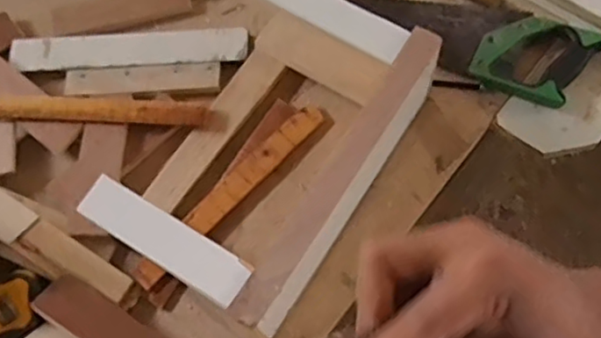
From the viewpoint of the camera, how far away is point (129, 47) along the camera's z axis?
2.790ft

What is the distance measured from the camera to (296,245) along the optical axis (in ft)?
1.982

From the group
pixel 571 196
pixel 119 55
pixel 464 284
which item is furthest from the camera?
pixel 571 196

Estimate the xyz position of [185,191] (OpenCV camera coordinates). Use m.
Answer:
(-0.140, 0.028, 0.754)

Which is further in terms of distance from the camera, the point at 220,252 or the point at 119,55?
the point at 119,55

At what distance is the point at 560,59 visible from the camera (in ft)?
2.546

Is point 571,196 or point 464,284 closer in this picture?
point 464,284

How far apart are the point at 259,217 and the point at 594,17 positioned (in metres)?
0.490

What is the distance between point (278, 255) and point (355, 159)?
125mm

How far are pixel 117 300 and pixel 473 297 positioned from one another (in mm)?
518

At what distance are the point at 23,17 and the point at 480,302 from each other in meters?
0.824

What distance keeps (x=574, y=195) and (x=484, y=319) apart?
50.87 inches

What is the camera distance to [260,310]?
0.587 meters

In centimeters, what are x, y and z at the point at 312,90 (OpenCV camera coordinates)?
(1.6, -10.2, 81.4)

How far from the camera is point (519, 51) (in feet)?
2.579

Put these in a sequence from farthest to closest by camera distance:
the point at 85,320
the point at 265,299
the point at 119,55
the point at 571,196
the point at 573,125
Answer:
the point at 571,196 → the point at 119,55 → the point at 573,125 → the point at 85,320 → the point at 265,299

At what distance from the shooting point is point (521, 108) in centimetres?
76.3

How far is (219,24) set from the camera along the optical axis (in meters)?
0.874

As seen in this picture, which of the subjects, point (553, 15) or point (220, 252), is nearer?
point (220, 252)

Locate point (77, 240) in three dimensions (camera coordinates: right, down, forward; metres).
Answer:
(-0.263, 0.085, 0.734)

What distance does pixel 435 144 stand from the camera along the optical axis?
771mm

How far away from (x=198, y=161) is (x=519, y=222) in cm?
96.8

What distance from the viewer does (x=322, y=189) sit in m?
0.629
